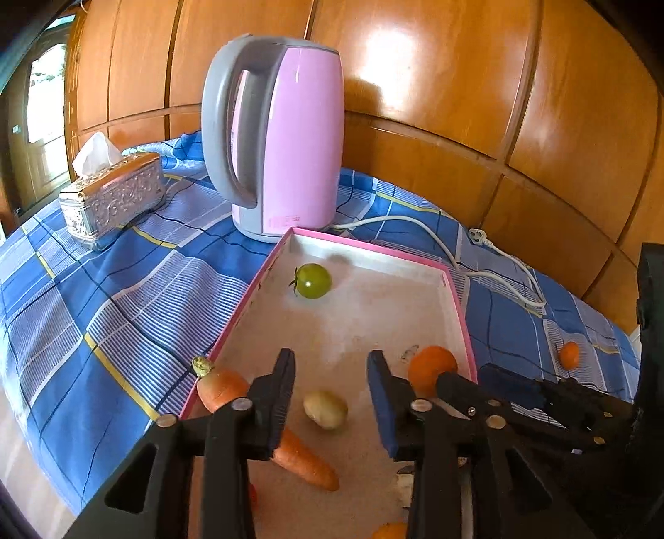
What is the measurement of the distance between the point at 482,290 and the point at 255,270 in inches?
10.53

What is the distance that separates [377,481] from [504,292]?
0.289 m

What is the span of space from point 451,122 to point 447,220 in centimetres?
17.4

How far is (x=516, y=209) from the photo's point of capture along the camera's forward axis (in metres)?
0.363

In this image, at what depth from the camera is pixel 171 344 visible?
0.167 metres

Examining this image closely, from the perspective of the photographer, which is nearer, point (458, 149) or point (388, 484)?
point (388, 484)

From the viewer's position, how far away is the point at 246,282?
23.9cm

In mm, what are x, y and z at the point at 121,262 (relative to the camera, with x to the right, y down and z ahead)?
(-252, -32, 231)

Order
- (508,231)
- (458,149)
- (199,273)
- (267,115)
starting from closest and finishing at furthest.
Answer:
(267,115)
(199,273)
(458,149)
(508,231)

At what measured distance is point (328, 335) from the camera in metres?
0.206

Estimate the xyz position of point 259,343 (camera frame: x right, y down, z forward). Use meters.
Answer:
(-0.053, 0.041, 0.185)

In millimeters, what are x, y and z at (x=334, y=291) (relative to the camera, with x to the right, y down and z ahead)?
(5, 3, 246)

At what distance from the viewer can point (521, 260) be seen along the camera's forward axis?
1.354 feet

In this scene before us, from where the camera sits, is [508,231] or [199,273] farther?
[508,231]

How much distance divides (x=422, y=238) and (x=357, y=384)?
27.0cm

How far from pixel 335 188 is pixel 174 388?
0.274m

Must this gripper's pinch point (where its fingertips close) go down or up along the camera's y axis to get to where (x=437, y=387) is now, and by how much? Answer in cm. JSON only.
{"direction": "down", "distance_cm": 2.5}

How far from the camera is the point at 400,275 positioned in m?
0.276

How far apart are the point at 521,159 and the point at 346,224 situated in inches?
13.40

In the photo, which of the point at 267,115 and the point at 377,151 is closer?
the point at 267,115

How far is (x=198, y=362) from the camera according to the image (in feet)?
0.430

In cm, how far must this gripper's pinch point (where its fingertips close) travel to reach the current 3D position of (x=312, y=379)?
5.4

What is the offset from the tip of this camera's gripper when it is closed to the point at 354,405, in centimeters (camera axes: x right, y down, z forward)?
(1.8, 4.7, 3.3)

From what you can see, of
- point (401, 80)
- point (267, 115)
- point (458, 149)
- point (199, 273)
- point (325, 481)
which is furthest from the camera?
point (458, 149)

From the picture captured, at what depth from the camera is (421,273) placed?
0.269m

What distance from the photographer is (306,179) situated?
253 millimetres

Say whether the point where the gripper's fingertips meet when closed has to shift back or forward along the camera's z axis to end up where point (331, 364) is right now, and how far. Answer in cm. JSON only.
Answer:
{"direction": "forward", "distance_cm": 5.6}
